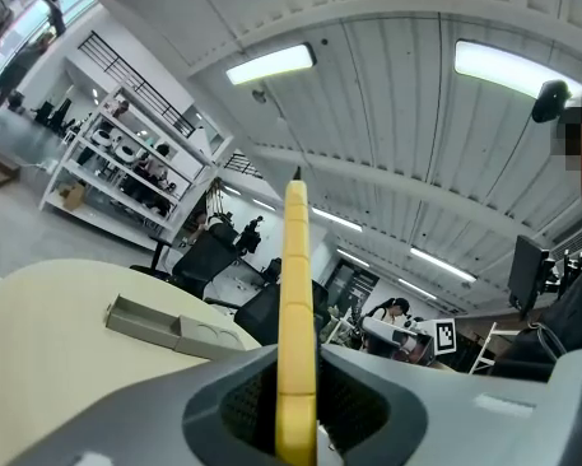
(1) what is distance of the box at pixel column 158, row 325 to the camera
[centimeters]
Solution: ~53.1 centimeters
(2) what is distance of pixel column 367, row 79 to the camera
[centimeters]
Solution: ~145.6 centimeters
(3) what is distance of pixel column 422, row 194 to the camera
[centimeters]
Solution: ~206.0 centimeters
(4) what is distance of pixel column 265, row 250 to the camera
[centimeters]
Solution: ~578.1 centimeters
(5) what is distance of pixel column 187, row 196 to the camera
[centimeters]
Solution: ~335.8 centimeters
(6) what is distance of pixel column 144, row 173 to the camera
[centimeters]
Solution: ~260.9 centimeters
